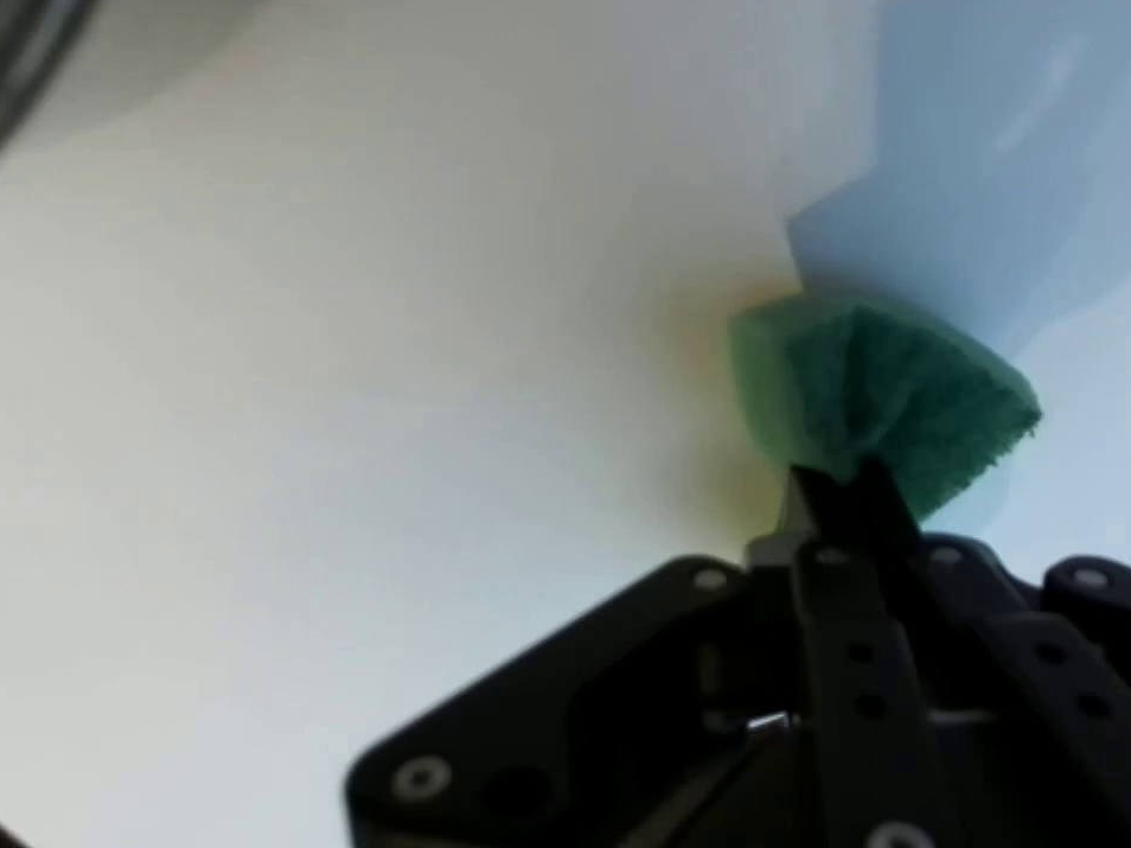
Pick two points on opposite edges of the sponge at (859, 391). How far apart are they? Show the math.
True span: about 5.8 cm
Edge pixels: (729, 340), (1009, 451)
Span in the image = sqrt((1009 - 729)^2 + (451 - 340)^2) = 301 px
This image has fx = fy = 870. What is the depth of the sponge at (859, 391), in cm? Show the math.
Depth = focal length * true span / span in the image = 870 * 5.8 / 301 = 16.8 cm
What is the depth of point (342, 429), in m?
0.181
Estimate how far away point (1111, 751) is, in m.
0.081
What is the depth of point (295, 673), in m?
0.209
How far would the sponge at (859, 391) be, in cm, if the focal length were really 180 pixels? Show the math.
Depth = focal length * true span / span in the image = 180 * 5.8 / 301 = 3.5 cm
